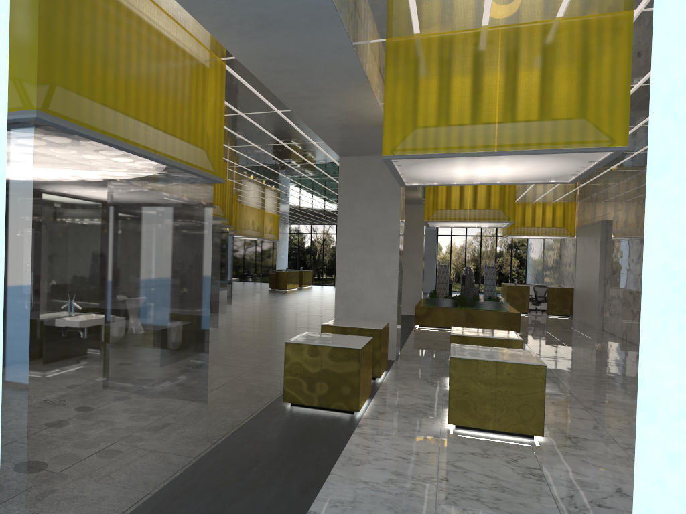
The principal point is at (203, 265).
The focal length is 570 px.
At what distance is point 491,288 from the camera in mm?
23553

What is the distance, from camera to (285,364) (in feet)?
32.3

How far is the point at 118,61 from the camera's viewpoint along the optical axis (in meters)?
6.79

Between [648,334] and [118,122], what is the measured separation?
6.74 m

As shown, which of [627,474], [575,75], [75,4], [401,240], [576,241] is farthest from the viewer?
[576,241]

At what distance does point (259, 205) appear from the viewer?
3644 cm

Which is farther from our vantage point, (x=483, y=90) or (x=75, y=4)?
(x=483, y=90)

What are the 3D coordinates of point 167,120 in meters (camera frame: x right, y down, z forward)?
(-0.51, -2.03, 7.98)

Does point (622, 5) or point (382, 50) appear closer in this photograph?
point (622, 5)

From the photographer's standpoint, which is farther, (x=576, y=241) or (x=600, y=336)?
(x=576, y=241)

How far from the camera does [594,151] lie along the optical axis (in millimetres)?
7579

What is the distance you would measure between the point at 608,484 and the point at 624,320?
1744 centimetres

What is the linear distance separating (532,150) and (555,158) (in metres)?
0.76

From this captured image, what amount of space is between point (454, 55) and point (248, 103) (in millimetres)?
4924

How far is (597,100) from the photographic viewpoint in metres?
7.53

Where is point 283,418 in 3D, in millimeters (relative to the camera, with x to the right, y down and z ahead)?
(1262, 2464, 9202)

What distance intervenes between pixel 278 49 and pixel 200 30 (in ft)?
4.72

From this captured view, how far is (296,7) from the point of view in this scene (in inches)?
249

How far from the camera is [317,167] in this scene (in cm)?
2106

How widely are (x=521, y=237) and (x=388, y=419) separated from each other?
2731cm

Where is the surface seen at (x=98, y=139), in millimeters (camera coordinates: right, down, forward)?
(-1180, -1421, 6435)

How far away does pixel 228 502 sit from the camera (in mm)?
5998

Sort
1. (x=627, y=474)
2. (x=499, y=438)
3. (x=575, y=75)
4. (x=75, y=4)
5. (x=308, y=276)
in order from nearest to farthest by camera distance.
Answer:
(x=75, y=4) → (x=627, y=474) → (x=575, y=75) → (x=499, y=438) → (x=308, y=276)
